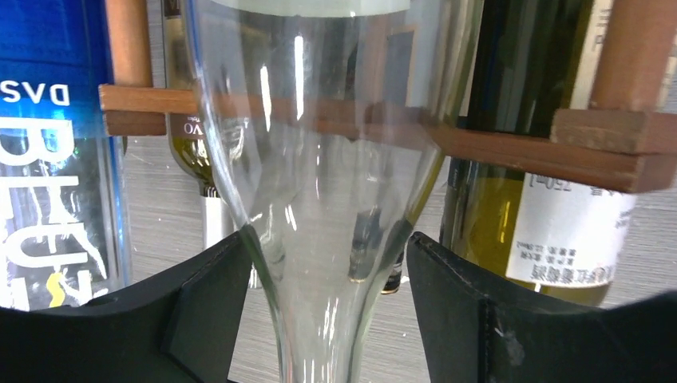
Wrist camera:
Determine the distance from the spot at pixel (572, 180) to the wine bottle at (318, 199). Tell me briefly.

Approximately 7.7 cm.

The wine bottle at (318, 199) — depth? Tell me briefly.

Roughly 12.6 cm.

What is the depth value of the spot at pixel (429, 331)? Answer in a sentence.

I'd estimate 11.2 cm.

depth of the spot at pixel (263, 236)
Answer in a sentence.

It's about 13.2 cm away.

